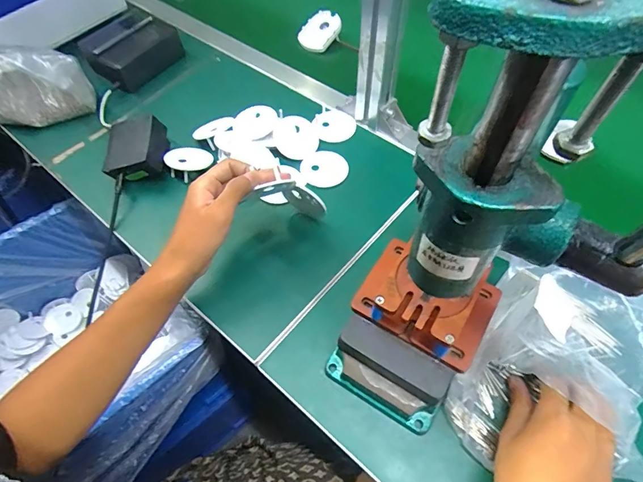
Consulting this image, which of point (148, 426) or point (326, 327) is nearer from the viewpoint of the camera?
point (326, 327)

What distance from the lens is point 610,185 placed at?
1.894 feet

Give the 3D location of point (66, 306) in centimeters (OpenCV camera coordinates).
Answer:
(-53.5, 13.7, 83.7)

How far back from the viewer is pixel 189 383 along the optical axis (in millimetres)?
608

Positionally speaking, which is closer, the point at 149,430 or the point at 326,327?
the point at 326,327

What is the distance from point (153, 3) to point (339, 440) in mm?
805

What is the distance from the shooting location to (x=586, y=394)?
32.5 centimetres

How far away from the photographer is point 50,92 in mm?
545

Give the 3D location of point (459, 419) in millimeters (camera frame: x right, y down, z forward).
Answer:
(127, 165, 368)

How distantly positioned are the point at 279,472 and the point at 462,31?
51.8cm

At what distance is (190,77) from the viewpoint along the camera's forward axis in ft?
2.067

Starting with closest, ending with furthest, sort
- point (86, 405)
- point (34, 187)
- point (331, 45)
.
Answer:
point (86, 405)
point (331, 45)
point (34, 187)

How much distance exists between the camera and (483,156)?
0.168 metres

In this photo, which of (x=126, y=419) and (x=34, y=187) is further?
(x=34, y=187)

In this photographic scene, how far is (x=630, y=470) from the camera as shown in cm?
32.2

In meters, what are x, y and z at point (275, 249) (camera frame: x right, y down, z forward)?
(-0.056, 0.011, 0.485)

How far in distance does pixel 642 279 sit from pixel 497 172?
97mm

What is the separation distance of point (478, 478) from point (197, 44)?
65.4cm

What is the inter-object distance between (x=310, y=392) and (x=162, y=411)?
322mm

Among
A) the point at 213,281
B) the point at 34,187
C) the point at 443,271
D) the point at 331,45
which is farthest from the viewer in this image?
the point at 34,187

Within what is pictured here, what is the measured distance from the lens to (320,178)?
527mm

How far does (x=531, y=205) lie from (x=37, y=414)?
0.438 metres

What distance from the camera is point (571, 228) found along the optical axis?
201 mm
